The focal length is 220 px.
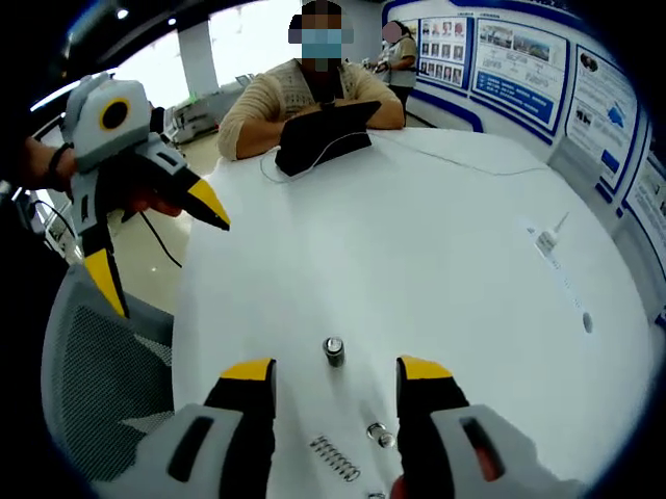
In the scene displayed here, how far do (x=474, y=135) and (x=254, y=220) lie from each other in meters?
0.780

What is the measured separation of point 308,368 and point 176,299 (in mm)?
206

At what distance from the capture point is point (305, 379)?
0.600 feet

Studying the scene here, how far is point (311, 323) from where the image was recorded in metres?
0.220

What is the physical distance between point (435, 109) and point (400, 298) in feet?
11.039

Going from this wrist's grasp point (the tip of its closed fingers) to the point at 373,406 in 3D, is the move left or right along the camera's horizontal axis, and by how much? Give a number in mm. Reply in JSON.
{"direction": "right", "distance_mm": 28}

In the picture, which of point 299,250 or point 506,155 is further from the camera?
point 506,155

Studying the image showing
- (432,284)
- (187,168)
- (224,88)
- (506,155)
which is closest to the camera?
(187,168)

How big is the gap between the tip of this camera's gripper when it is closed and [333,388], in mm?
79

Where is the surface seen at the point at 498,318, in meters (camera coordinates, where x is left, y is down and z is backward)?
(-0.194, 0.073, -0.203)

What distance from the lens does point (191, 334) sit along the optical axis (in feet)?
0.689

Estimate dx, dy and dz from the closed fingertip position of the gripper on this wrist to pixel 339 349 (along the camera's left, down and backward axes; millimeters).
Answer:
(2, 4, -23)

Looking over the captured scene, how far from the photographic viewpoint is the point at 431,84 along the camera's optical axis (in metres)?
2.210

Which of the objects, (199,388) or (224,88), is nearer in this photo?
(199,388)

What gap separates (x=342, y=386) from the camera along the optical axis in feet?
0.585

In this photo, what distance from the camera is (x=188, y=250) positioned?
29.7cm

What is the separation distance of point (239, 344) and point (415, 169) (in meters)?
0.429

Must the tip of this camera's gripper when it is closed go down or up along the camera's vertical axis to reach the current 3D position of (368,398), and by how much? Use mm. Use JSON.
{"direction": "down", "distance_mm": 67}

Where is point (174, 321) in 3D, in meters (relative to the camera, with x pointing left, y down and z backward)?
(0.212, 0.083, -0.219)

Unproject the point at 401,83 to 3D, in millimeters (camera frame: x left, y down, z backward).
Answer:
(-622, -1697, -1566)

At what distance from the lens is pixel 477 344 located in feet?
0.622

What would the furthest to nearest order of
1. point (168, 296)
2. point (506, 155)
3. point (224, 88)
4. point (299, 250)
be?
point (224, 88) → point (168, 296) → point (506, 155) → point (299, 250)

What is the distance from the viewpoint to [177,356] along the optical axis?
0.625ft

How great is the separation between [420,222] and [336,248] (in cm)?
13.3

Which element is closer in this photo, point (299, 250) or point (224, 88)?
point (299, 250)

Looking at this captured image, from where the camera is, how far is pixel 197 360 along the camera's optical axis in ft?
0.624
